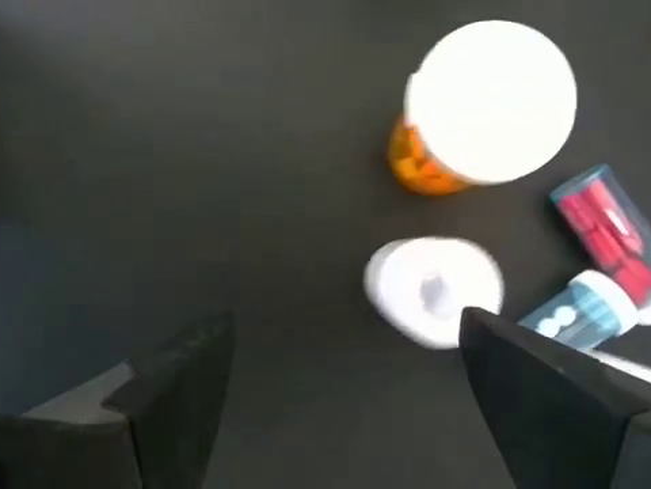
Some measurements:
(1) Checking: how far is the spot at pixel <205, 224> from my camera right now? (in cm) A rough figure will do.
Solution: 19cm.
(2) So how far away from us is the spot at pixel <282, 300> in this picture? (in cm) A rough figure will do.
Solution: 19cm.
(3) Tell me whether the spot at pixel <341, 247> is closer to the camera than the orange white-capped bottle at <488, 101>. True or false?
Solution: False.
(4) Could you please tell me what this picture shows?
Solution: It shows a gripper's dark fingers over a dark surface that holds an orange bottle with a white cap, a rounded white object and some small clear containers.
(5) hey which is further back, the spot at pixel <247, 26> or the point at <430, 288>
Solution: The spot at pixel <247, 26>.
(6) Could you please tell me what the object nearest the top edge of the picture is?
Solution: It is a translucent orange pill bottle with a large white cap.
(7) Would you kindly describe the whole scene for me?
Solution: Several small items sit on a plain dark surface, mostly toward the right, including an orange bottle with a white cap, a rounded white object, a clear container of red contents and a bluish see-through container with white pieces inside. The left side of the surface is mostly empty. Two dark gripper fingers reach in from the bottom corners, and the picture is slightly blurry.
